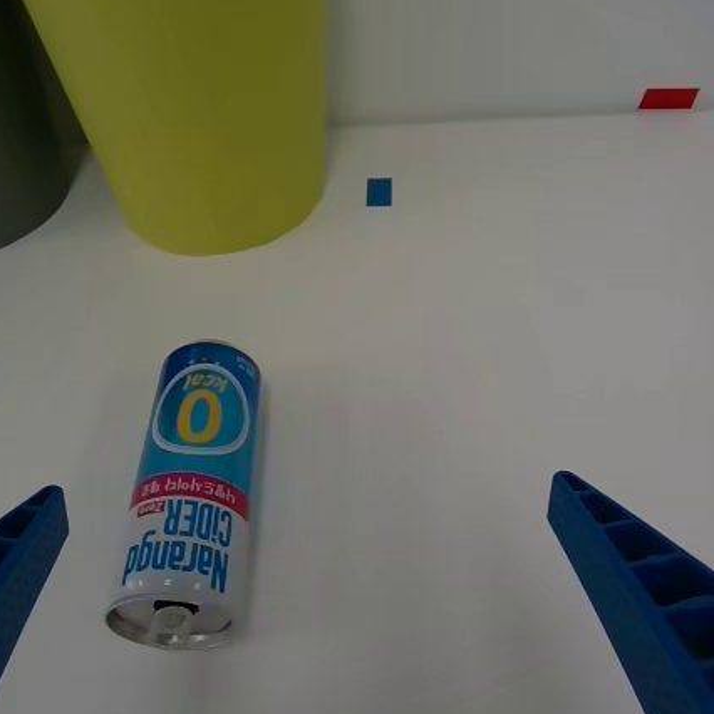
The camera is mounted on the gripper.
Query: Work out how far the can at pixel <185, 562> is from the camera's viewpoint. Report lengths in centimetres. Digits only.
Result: 25.1
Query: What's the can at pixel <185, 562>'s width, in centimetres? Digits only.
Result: 5.0
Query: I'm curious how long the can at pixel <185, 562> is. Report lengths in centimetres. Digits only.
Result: 13.8
